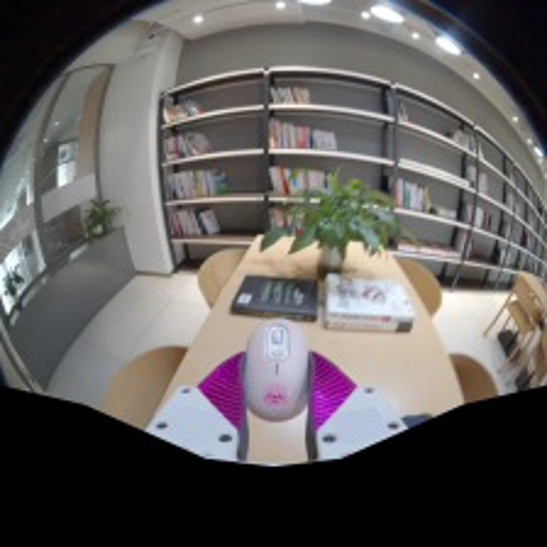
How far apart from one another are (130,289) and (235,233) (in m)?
1.431

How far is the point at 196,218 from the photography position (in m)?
2.107

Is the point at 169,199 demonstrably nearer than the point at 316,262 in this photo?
No

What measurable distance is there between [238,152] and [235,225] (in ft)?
2.783

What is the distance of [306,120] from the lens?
63.64 inches

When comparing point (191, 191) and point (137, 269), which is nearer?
point (191, 191)

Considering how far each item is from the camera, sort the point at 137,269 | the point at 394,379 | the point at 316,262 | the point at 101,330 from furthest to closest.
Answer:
1. the point at 137,269
2. the point at 101,330
3. the point at 316,262
4. the point at 394,379

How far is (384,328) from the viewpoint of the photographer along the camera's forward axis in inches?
20.57

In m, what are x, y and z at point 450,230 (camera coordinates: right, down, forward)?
(2.122, -0.505, 1.851)

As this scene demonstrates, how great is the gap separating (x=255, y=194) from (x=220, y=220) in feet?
1.836

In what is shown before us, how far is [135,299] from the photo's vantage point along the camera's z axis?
1.942 meters

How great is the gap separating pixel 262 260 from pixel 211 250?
1.747m

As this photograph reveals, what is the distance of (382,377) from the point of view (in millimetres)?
399

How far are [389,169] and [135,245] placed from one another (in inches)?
114.14

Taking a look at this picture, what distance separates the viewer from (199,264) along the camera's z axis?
2.470m

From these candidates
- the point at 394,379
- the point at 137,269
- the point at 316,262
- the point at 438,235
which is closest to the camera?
the point at 394,379

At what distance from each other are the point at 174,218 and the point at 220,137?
100.7 cm

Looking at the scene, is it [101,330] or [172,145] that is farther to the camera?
[172,145]

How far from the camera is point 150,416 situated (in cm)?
41.1

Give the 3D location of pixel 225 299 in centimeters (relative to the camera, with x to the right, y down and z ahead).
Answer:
(-15.4, 8.4, 66.8)

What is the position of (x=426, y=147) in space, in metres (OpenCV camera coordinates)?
(1.575, -1.295, 1.463)

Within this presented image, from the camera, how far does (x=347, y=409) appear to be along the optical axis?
8.3cm

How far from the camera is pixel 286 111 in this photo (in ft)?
5.153
